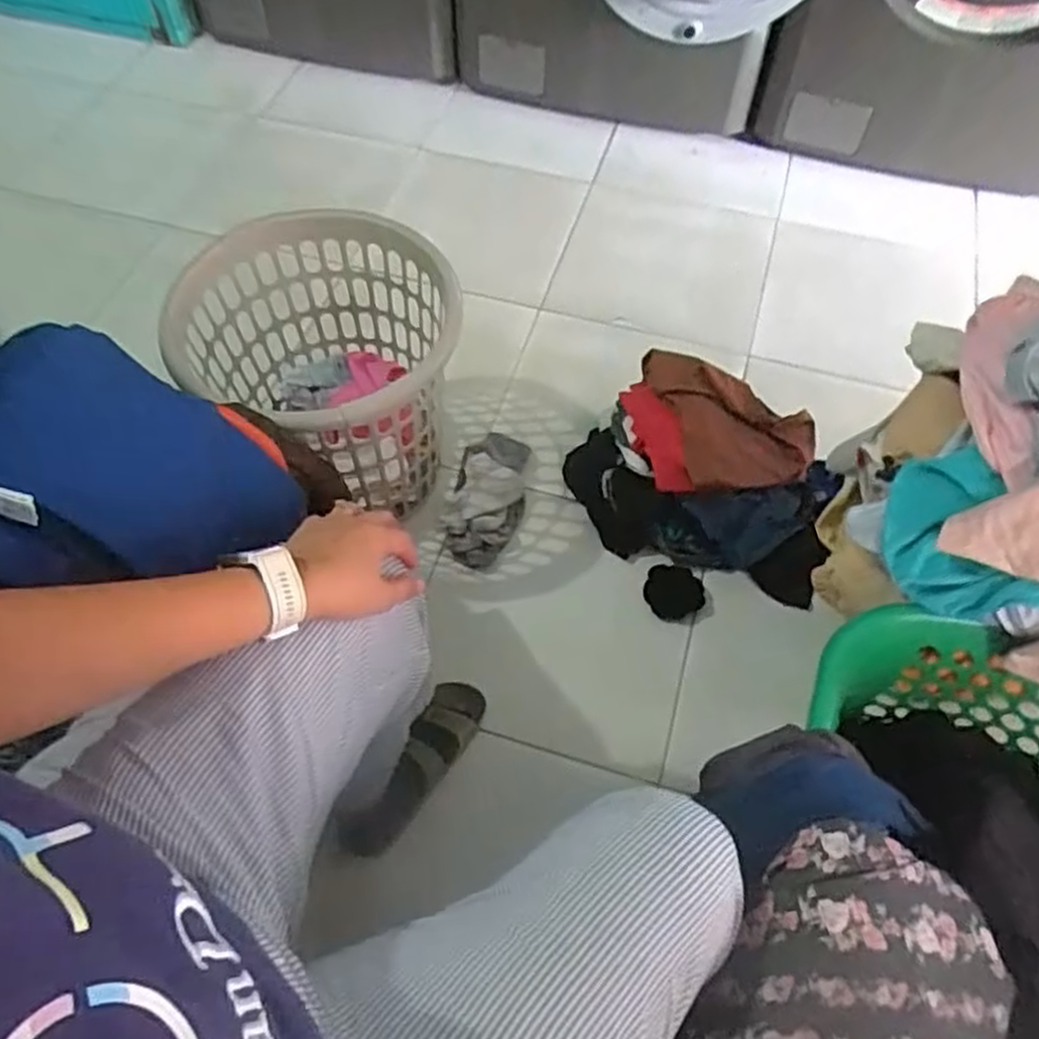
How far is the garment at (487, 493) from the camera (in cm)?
123.0
